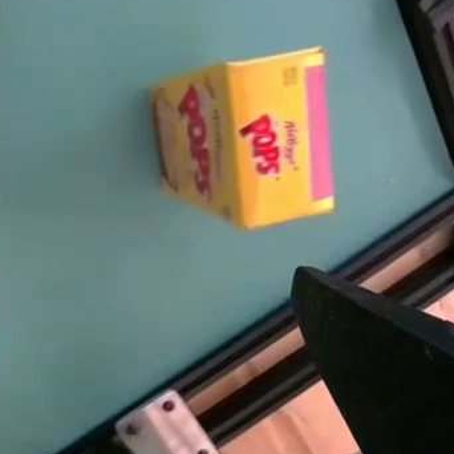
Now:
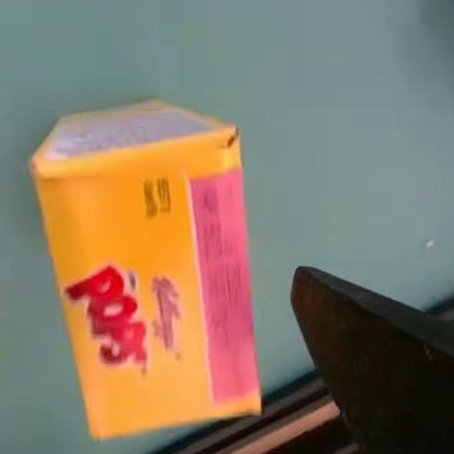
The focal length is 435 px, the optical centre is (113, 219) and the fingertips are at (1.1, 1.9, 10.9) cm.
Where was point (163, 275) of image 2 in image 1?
[291, 119]
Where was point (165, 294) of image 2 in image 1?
[291, 130]
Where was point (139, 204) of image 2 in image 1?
[281, 80]
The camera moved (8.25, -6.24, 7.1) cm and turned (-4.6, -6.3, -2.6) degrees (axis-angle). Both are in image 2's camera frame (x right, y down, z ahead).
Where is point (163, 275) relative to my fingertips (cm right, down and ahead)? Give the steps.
Same point in image 1: (291, 119)
Lens distortion: small
Corrected for the turn = (291, 119) rotated by (4.6, 6.3, 2.6) degrees = (360, 85)
Disparity in x = 360 - 163 = 197 px
Pixels from centre = 360 - 113 = 247 px
Depth = (focal length · move right - pixels from centre · move ahead) / disparity = (435 · 8.25 - 247 · 7.1) / 197 = (3588.75 - 1753.7) / 197 = 1835.05 / 197 = 9.3 cm
Right of the camera = (x - centre x) · depth / focal length = (163 - 113) · 9.3 / 435 = 1.1 cm
Down from the camera = (y - centre y) · depth / focal length = (275 - 219) · 9.3 / 435 = 1.2 cm
From the fingertips = (right, down, depth) - fingertips = (1.1, 1.2, 9.3) - (1.1, 1.9, 10.9) = (0.0, -0.7, -1.6) cm
Between the fingers? maybe
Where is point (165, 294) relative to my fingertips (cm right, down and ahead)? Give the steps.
Same point in image 1: (291, 130)
Lens distortion: small
Corrected for the turn = (291, 130) rotated by (4.6, 6.3, 2.6) degrees = (359, 97)
Disparity in y = 97 - 294 = -197 px
Pixels from centre = 97 - 219 = -122 px
Depth = (focal length · move down - pixels from centre · move ahead) / disparity = (435 · (-6.24) - (-122) · 7.1) / (-197) = (-2714.4 - (-866.2)) / (-197) = -1848.2 / (-197) = 9.4 cm
Right of the camera = (x - centre x) · depth / focal length = (165 - 113) · 9.4 / 435 = 1.1 cm
Down from the camera = (y - centre y) · depth / focal length = (294 - 219) · 9.4 / 435 = 1.6 cm
From the fingertips = (right, down, depth) - fingertips = (1.1, 1.6, 9.4) - (1.1, 1.9, 10.9) = (0.0, -0.3, -1.5) cm
Between the fingers? yes
